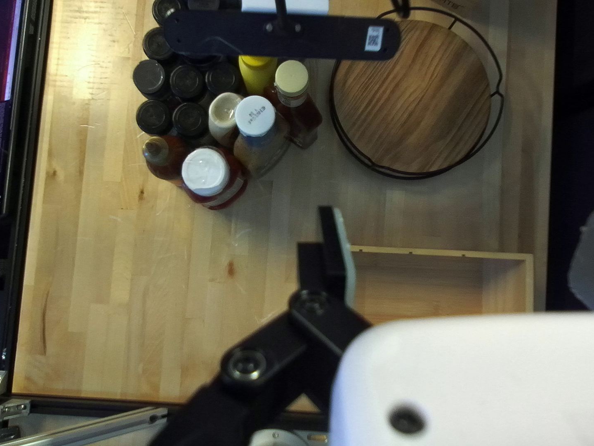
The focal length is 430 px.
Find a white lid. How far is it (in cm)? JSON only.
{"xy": [204, 167], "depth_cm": 49.4}
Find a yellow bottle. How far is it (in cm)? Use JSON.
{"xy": [257, 67], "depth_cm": 52.1}
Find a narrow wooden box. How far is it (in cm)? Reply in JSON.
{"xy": [416, 282], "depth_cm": 62.7}
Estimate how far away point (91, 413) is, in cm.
60.9
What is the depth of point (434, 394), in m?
0.07
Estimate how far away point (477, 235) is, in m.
0.64
